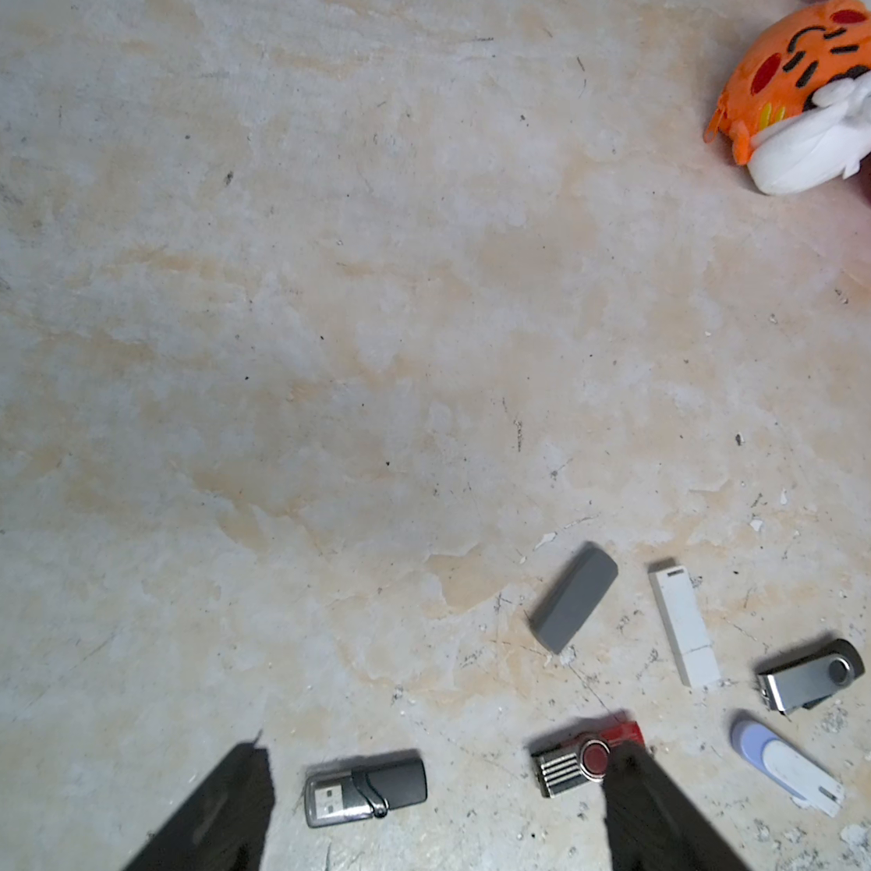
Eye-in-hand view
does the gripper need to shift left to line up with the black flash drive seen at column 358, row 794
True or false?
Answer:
true
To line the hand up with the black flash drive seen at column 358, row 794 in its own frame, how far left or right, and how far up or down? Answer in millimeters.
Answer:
left: 41 and down: 138
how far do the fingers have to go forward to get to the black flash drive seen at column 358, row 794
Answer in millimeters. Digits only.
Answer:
84
